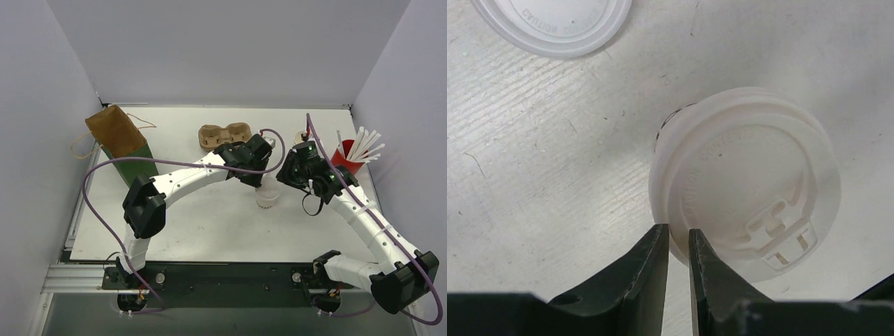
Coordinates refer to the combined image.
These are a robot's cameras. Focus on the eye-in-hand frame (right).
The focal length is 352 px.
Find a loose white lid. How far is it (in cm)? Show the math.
Location: (548, 7)
Edge pixels: (483, 17), (626, 17)
Span in the image = 626 - 483 = 143 px
Real span ≈ 7.9 cm
Distance = focal length · real span / span in the image = 352 · 7.9 / 143 = 19.4 cm
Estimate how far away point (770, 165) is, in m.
0.15
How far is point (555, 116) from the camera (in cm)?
23.4
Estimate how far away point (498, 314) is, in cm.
3.2
